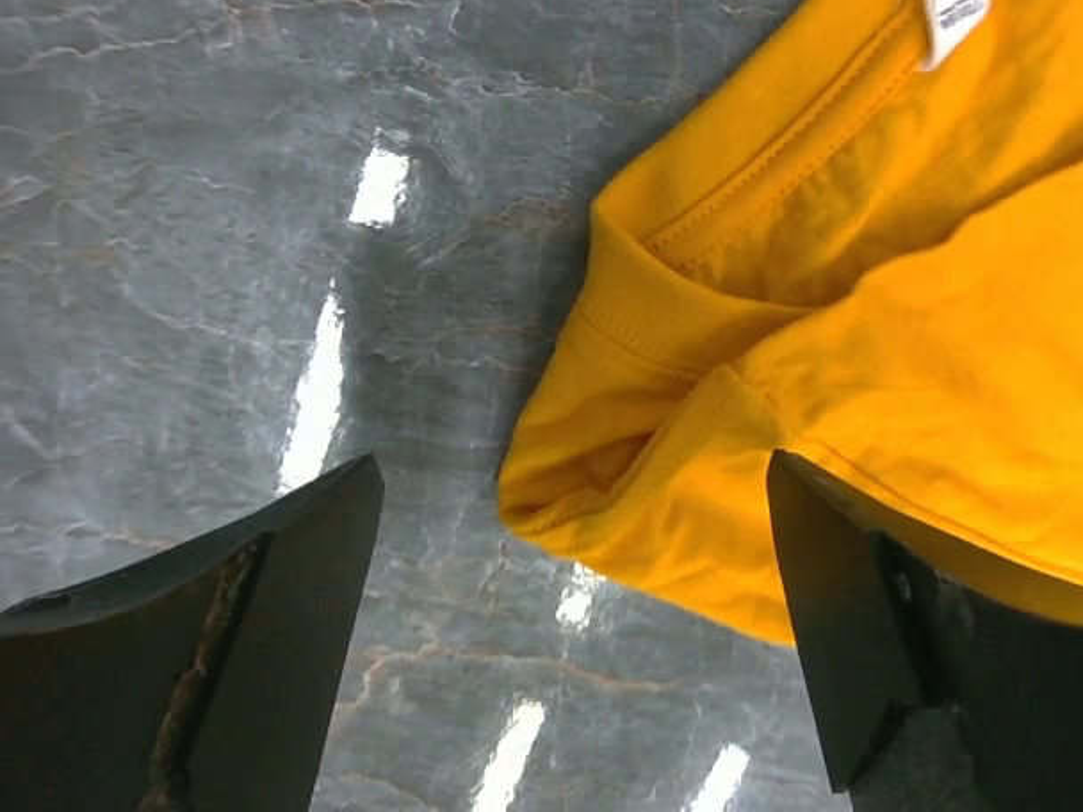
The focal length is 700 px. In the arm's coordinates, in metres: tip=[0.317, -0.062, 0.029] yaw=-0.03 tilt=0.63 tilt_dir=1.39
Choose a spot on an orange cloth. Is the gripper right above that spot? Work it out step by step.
Orange cloth: pixel (868, 269)
Going straight down, the gripper lands at: (567, 457)
Offset right in the picture: about 0.066 m
Offset up in the picture: about 0.042 m
Picture right, in the arm's axes = (cos(yaw), sin(yaw)) = (cos(-0.03), sin(-0.03)) = (1.000, -0.030)
Picture up, in the arm's axes = (-sin(yaw), cos(yaw)) = (0.030, 1.000)
Move = offset right * picture right + offset up * picture up = 0.066 * (1.000, -0.030) + 0.042 * (0.030, 1.000) = (0.067, 0.040) m
Target = tip + move = (0.317, -0.062) + (0.067, 0.040) = (0.384, -0.022) m
Length of the move = sqrt(0.067^2 + 0.040^2) = 0.078 m
Lined up (within 0.02 m)? 0.078 >= 0.02, so no
